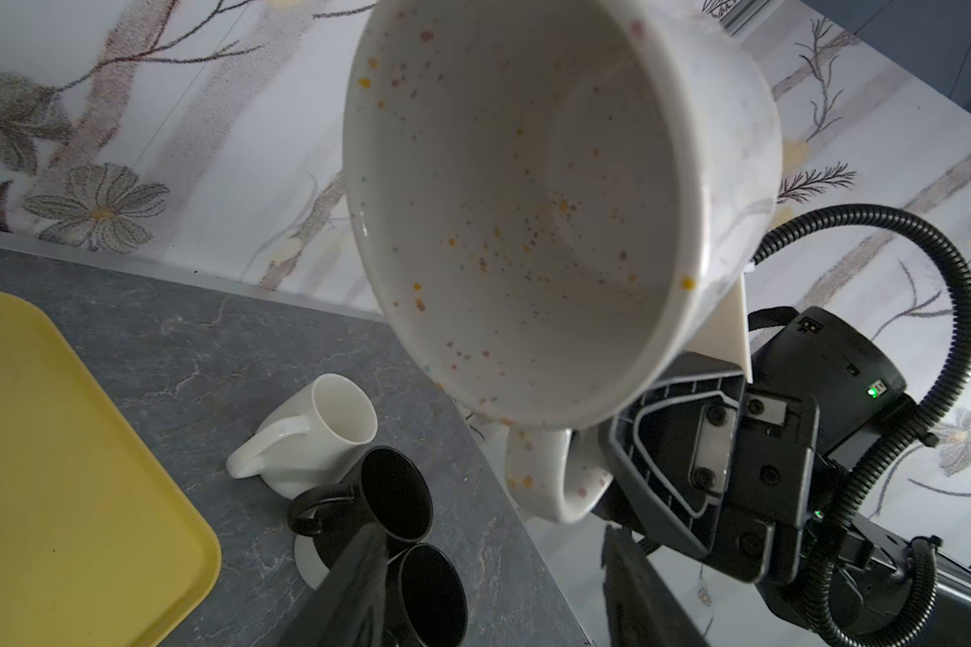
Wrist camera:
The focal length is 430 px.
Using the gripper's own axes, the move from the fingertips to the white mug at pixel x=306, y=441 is 171 millimeters to the left, 197 millimeters down and 234 millimeters forward.
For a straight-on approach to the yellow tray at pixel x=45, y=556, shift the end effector 274 millimeters to the left and 162 millimeters down.
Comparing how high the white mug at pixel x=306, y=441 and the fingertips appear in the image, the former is higher.
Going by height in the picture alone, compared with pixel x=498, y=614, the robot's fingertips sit higher.
